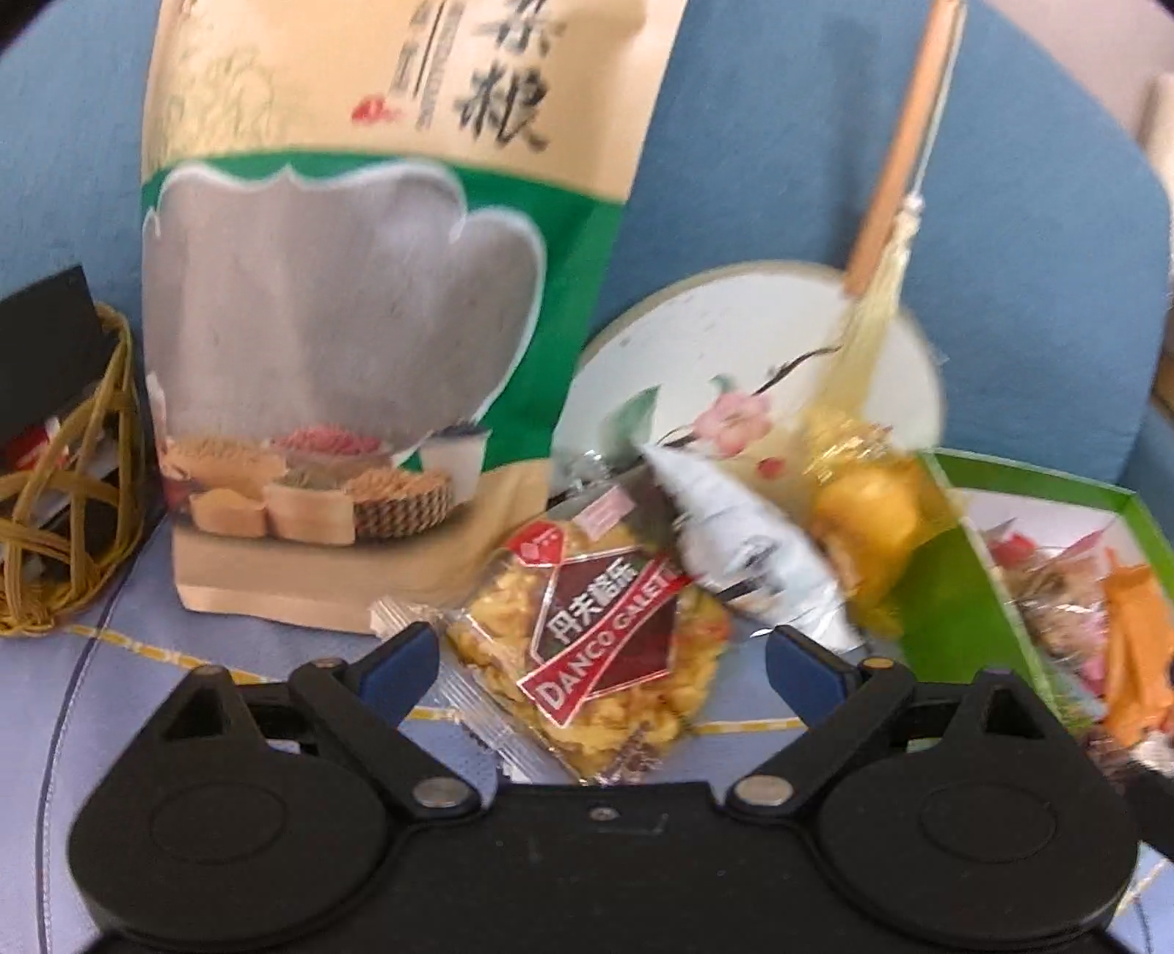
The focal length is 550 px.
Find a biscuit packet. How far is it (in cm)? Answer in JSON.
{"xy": [593, 643], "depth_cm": 16.3}
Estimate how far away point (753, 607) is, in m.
0.193
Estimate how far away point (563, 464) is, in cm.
22.3
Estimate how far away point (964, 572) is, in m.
0.191
